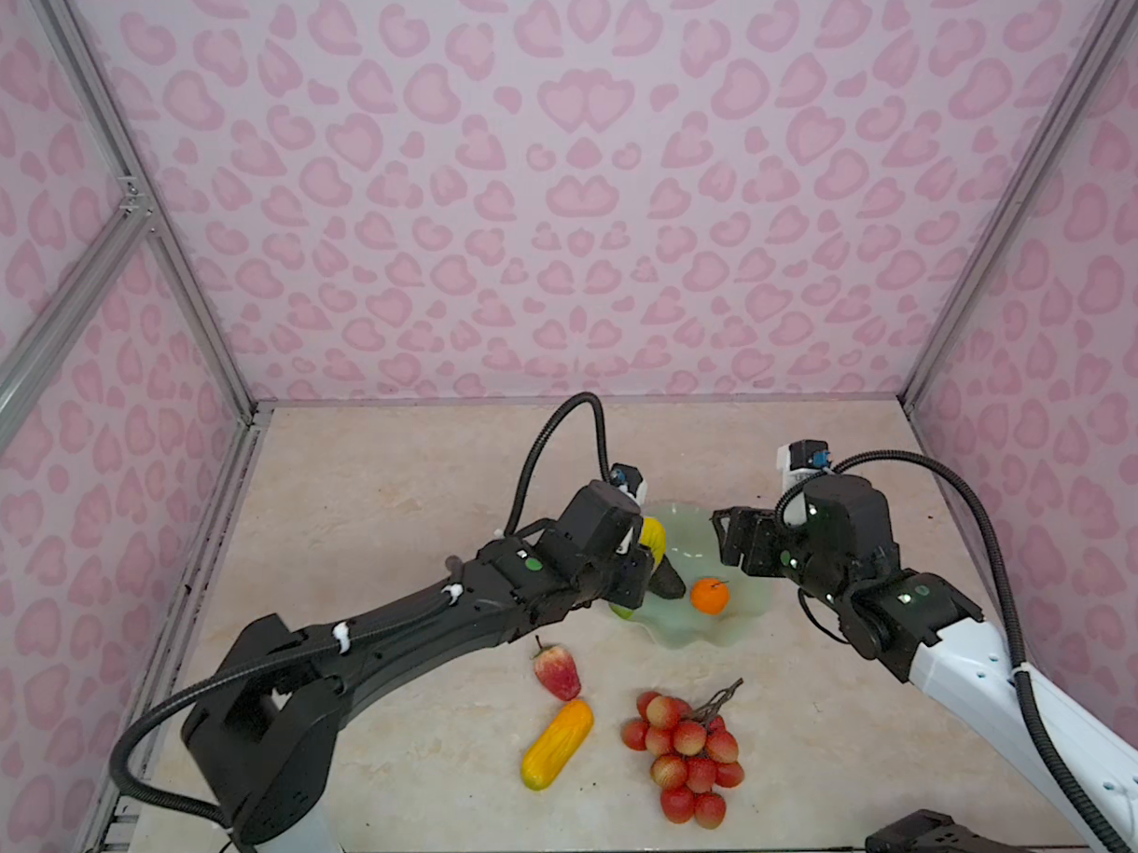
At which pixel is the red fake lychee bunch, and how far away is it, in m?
(695, 756), 0.795 m
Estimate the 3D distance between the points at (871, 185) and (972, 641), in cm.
69.6
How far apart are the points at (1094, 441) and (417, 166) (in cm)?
95.1
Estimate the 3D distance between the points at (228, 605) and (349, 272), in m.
0.525
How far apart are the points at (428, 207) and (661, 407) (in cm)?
51.9
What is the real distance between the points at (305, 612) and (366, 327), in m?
0.466
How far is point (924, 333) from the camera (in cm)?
116.9
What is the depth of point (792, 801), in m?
0.822
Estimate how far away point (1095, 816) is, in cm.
39.5
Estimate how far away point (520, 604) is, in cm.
58.0
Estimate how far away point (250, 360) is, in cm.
119.9
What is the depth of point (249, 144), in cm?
92.0
